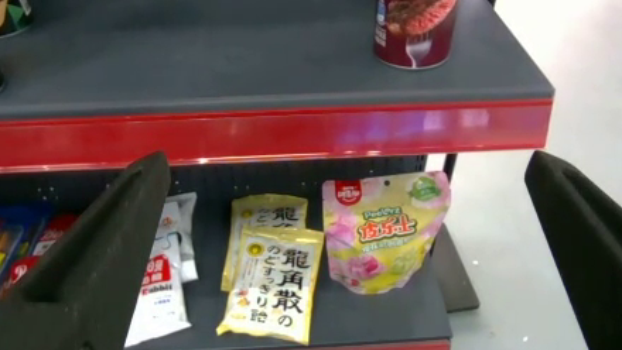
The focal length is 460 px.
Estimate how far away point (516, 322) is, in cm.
129.6
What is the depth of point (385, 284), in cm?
74.2
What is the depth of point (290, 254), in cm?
76.5
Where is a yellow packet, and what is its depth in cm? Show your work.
Position in the image: (272, 295)
Edges: (236, 277), (313, 289)
Size in the image = √((313 − 236)² + (289 − 277)²) = 78 px
Actual size ≈ 12.2 cm
Depth = focal length × actual size ÷ size in the image = 460 × 12.2 ÷ 78 = 71.9 cm
